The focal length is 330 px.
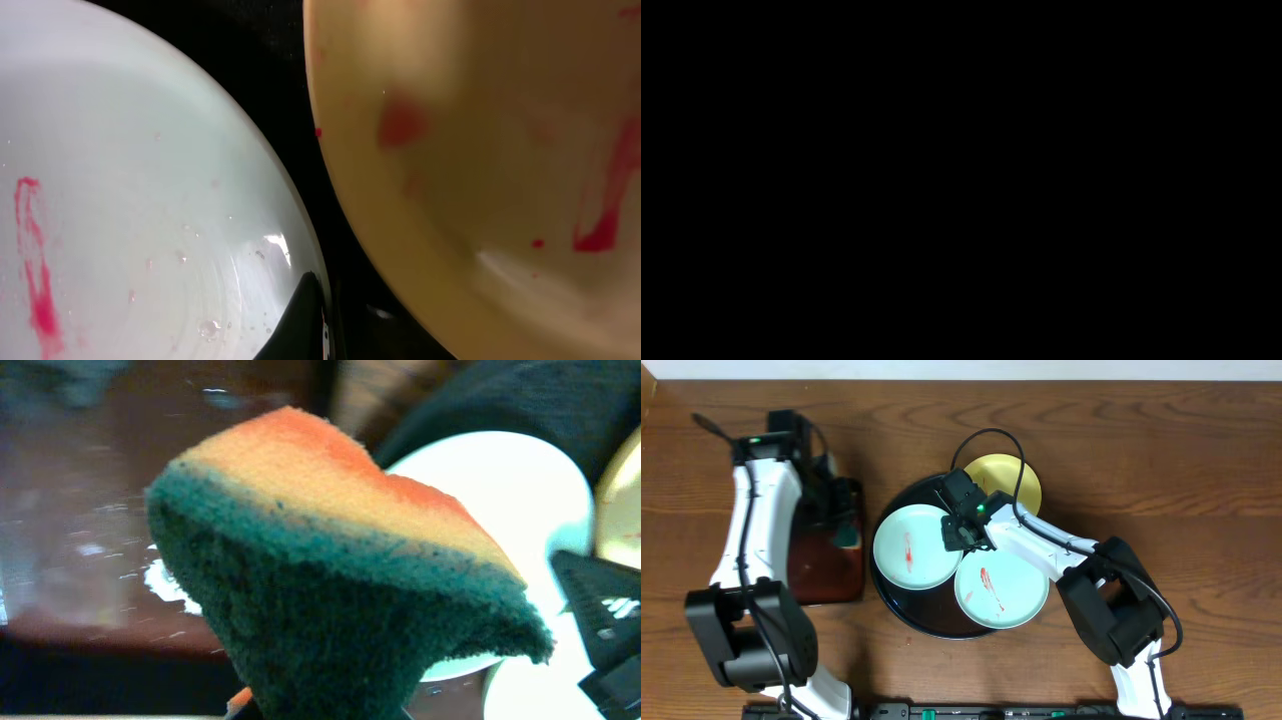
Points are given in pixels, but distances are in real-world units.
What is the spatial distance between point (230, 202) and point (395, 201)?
4.9 centimetres

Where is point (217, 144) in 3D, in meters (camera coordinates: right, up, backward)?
(-0.029, 0.010, -0.095)

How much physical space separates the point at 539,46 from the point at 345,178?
0.173ft

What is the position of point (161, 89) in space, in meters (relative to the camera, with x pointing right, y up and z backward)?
(-0.045, 0.026, -0.094)

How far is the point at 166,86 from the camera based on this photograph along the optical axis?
9.4cm

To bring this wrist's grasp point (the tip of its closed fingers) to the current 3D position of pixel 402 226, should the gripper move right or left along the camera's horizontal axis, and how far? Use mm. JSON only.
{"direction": "right", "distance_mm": 21}

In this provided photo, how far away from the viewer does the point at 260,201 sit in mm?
96

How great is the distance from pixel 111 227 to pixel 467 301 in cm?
11.1

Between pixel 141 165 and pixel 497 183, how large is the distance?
102 millimetres

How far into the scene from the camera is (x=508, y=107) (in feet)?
0.250

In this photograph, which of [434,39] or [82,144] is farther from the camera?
[82,144]

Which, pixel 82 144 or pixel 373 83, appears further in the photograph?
pixel 82 144

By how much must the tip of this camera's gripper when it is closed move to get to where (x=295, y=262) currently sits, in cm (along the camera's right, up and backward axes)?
(-0.7, 1.0, -0.2)

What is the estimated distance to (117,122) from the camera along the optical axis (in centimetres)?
9.9

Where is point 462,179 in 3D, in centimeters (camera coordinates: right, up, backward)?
(3.6, 0.0, -8.1)

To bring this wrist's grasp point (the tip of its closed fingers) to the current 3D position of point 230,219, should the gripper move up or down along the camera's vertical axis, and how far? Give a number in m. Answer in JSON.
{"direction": "up", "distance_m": 0.022}

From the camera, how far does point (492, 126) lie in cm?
7.8

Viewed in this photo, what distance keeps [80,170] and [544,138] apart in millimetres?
134

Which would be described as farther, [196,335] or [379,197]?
[196,335]

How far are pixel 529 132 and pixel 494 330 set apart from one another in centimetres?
5.1

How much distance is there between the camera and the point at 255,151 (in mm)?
91

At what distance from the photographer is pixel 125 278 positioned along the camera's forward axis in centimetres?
11.1

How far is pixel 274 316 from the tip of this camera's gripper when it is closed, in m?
0.018

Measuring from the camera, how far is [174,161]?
0.099 meters

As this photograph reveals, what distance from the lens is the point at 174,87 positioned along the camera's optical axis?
0.306ft
